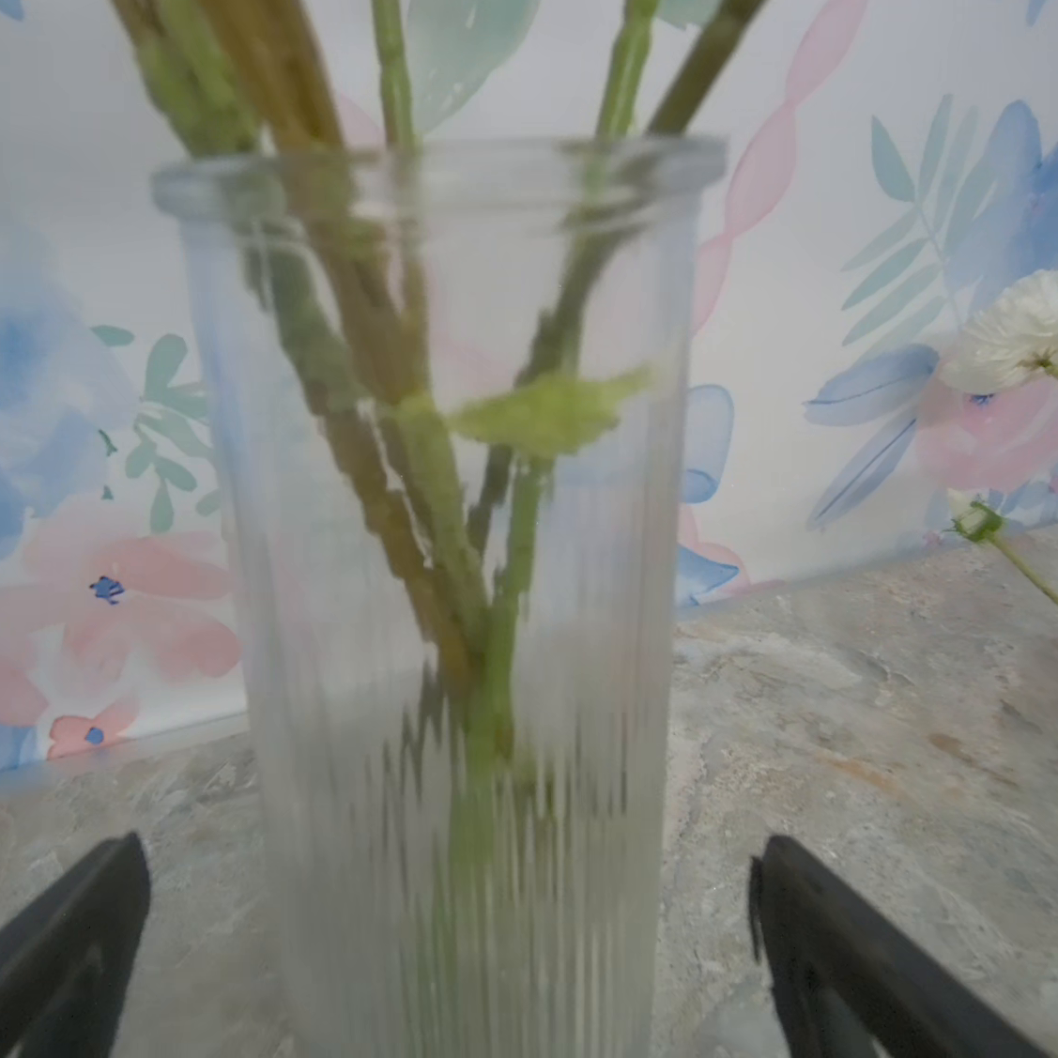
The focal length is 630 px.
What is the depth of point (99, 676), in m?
0.282
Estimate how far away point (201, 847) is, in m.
0.227
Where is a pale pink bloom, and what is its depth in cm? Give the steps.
Location: (119, 578)
Edges: (91, 682), (145, 533)
Apparent span = sqrt((145 - 91)^2 + (682 - 533)^2) = 158 px
Actual span ≈ 7.0 cm
Distance from the camera = focal length * actual span / apparent span = 630 * 7.0 / 158 = 27.9 cm
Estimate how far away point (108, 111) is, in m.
0.212
